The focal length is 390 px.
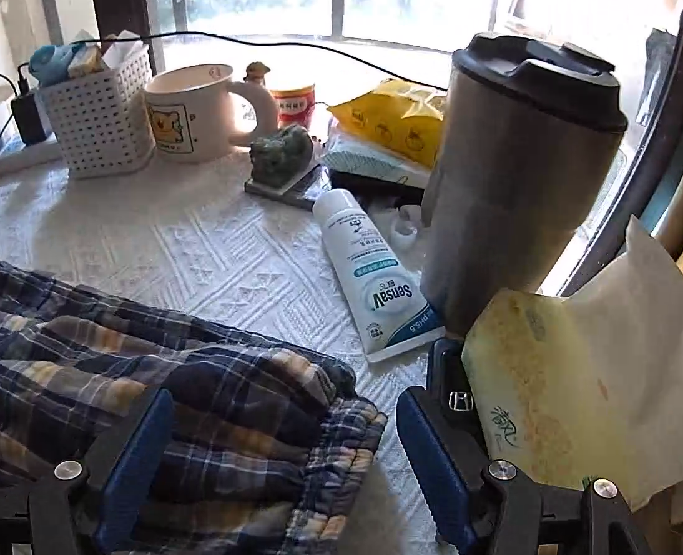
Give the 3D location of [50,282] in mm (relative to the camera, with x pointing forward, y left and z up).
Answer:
(210, 200, -2)

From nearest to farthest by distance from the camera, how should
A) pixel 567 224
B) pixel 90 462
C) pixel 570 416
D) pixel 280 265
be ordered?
1. pixel 90 462
2. pixel 570 416
3. pixel 567 224
4. pixel 280 265

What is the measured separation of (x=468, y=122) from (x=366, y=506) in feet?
0.60

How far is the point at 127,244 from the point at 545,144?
0.29 meters

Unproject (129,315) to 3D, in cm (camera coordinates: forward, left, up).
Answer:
(18.8, 11.6, -2.0)

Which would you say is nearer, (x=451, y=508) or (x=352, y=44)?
(x=451, y=508)

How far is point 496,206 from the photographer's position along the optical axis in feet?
0.54

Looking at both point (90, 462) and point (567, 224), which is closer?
point (90, 462)

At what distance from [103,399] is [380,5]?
6.543 feet

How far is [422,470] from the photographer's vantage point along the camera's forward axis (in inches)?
3.64

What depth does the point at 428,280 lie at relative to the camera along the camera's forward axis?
23.6cm

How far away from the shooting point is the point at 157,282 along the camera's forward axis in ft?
0.81

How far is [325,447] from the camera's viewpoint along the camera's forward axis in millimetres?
148

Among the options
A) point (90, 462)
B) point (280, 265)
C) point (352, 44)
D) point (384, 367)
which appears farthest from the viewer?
point (352, 44)

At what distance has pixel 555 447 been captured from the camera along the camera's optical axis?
0.423 feet

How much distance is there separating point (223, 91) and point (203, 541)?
0.35 meters

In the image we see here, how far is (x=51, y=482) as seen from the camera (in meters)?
0.05

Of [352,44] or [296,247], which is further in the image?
[352,44]

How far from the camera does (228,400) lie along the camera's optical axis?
0.461 feet

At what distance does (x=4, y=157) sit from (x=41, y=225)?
185 millimetres

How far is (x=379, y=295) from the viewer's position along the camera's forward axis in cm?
23.0

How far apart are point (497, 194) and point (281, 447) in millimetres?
142

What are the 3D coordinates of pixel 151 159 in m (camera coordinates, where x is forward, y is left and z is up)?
(0.359, 0.198, 0.129)
